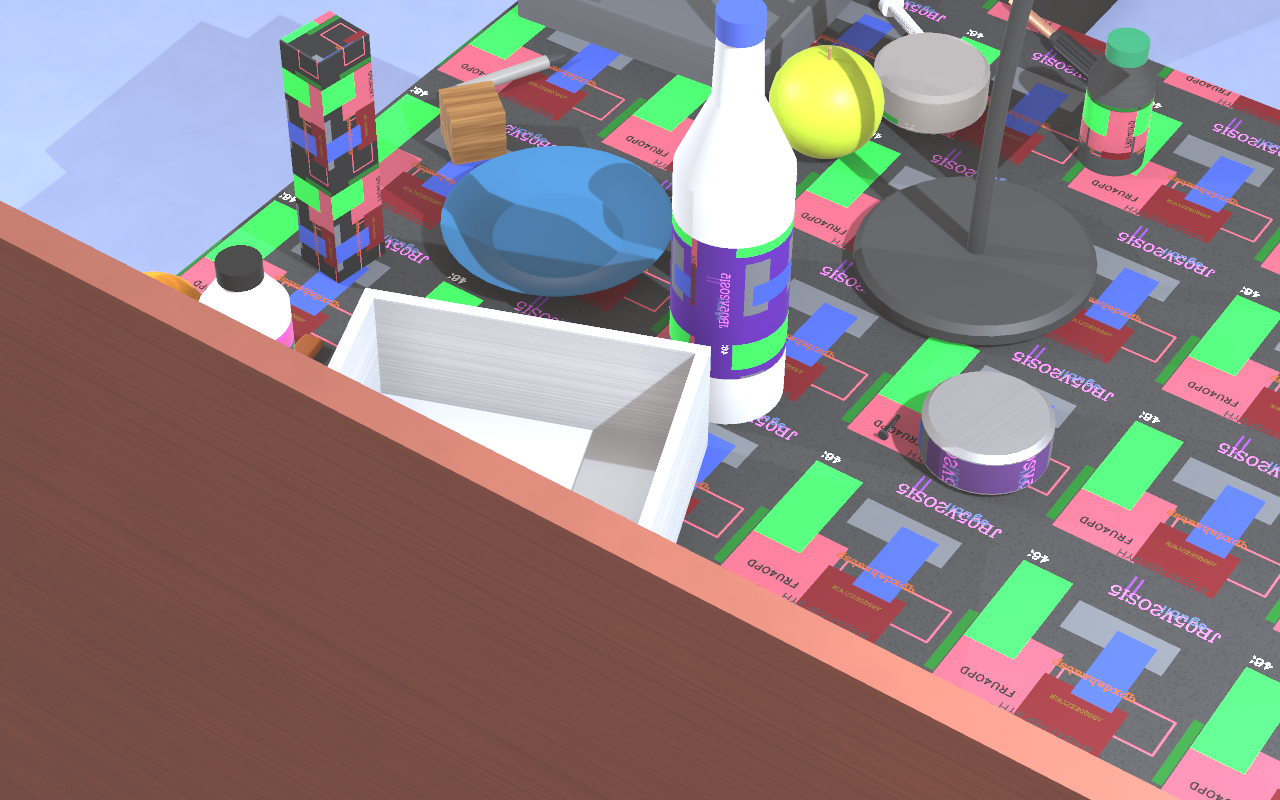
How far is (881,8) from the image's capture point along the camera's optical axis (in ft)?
6.825

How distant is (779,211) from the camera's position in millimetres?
1654

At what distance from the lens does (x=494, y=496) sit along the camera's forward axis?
1.169 meters

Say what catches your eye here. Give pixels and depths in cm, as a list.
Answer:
- box (333, 145): 178.2 cm
- block (472, 122): 193.2 cm

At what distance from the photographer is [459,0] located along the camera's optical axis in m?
3.333

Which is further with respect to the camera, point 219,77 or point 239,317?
point 219,77

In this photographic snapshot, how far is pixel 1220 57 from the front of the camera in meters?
3.262

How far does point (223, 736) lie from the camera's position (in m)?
1.452

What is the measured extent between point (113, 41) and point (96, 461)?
1.997 m

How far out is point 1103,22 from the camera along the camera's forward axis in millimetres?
3311

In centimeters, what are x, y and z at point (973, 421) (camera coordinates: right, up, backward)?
(21.1, -1.4, -171.8)

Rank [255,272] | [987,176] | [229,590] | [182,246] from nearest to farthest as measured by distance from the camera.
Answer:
[229,590], [255,272], [987,176], [182,246]

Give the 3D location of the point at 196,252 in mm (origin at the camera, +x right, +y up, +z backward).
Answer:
(-487, 162, -2989)

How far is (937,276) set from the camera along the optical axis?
1.844 meters

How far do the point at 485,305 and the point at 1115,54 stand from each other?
18.60 inches

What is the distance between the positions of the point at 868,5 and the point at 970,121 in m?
0.167

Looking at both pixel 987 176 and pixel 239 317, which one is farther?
pixel 987 176

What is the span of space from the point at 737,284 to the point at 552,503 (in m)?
0.540
